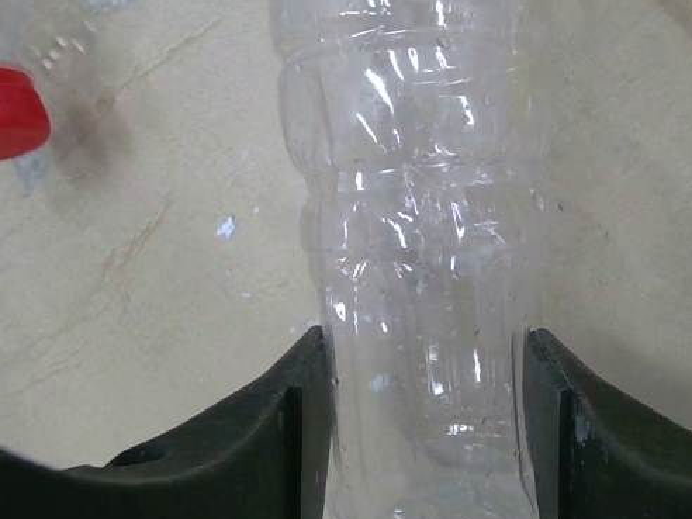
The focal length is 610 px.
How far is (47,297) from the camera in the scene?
0.803 ft

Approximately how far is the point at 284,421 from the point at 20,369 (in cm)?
20.1

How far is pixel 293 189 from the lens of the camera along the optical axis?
19.5 cm

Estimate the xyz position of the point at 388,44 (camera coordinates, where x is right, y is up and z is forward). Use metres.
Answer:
(0.011, 0.053, 0.152)

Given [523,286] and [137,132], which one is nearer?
[523,286]

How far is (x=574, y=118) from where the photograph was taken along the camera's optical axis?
0.157 metres

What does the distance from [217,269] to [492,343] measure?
10.1cm

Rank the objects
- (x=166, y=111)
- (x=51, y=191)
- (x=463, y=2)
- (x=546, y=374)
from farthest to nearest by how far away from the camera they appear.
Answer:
(x=51, y=191), (x=166, y=111), (x=463, y=2), (x=546, y=374)

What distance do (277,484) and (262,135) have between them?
13.2cm

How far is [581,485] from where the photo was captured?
0.270 feet

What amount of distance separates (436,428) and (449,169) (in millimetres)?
66

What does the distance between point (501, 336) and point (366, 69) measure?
0.076m

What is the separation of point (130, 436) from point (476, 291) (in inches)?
6.03

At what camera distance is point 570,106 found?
0.515ft

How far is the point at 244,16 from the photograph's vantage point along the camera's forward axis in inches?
7.65

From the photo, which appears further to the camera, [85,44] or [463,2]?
[85,44]

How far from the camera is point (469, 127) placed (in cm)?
15.2

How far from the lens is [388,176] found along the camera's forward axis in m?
0.155

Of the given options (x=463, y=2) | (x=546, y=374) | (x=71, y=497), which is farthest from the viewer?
(x=463, y=2)

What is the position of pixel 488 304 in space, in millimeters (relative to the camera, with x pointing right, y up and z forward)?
(37, -12, 153)

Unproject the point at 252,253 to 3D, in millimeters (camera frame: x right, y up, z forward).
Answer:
(-29, 2, 205)

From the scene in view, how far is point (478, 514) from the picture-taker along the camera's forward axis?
0.504 feet

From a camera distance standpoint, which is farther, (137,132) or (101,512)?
(137,132)
